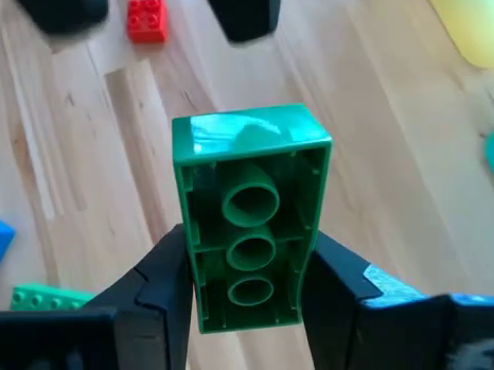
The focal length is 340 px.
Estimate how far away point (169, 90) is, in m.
0.31
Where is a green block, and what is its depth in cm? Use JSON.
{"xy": [251, 153], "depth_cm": 6.8}
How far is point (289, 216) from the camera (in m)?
0.09
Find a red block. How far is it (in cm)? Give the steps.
Pixel: (145, 15)
Opposite edges: (127, 20), (165, 20)
Span in the image = 165 - 127 = 38 px
True span ~ 3.4 cm
Depth = focal length * true span / span in the image = 340 * 3.4 / 38 = 30.4 cm
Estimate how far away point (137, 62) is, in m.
0.32
